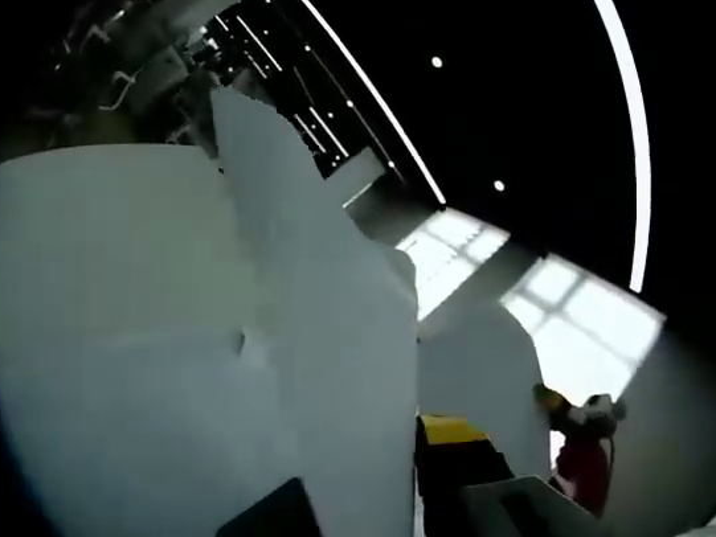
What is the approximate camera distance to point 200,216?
17.42 inches

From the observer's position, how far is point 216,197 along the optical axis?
59.8 cm

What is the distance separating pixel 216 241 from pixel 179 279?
18.4 cm

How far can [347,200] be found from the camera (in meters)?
6.00

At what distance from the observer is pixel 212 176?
0.68m

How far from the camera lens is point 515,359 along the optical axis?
332 millimetres

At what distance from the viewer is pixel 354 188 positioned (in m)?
5.92

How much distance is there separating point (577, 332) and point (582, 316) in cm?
19.6

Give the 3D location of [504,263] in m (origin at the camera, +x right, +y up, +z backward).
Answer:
(1.847, 0.076, -3.189)

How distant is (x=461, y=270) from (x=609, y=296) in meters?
1.98

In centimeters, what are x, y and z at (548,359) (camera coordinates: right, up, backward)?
(175.9, -84.9, -206.7)

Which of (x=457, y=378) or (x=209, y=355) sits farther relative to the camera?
(x=457, y=378)

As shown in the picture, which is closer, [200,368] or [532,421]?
[200,368]

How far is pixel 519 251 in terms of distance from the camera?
3168mm

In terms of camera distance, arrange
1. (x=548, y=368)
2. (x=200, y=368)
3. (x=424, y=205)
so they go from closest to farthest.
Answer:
(x=200, y=368)
(x=548, y=368)
(x=424, y=205)

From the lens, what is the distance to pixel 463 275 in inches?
137.38

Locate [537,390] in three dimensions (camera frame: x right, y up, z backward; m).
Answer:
(0.247, -0.173, -0.304)

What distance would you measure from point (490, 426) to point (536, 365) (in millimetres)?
123

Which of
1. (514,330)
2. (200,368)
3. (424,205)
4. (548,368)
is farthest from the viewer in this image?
(424,205)

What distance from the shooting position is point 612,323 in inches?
70.48

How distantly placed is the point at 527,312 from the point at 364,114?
14.536 ft

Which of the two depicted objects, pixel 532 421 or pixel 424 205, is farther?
pixel 424 205

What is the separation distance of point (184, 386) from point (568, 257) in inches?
141.09
